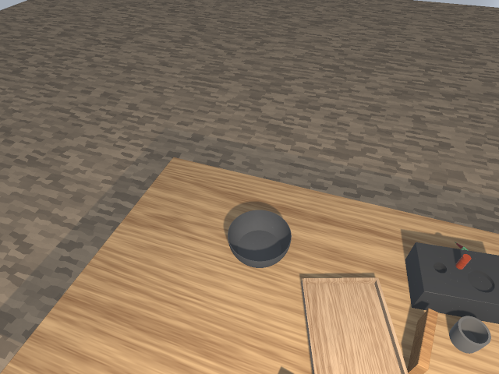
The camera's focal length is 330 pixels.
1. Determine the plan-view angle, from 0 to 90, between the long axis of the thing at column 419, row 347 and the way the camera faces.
30 degrees
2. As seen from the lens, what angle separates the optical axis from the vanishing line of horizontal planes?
45 degrees
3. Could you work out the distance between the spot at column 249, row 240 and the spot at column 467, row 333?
15.7 inches
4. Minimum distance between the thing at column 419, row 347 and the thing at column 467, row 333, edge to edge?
1.3 inches
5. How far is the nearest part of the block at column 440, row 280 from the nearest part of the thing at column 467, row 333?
0.6 inches
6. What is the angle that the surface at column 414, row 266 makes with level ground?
90 degrees
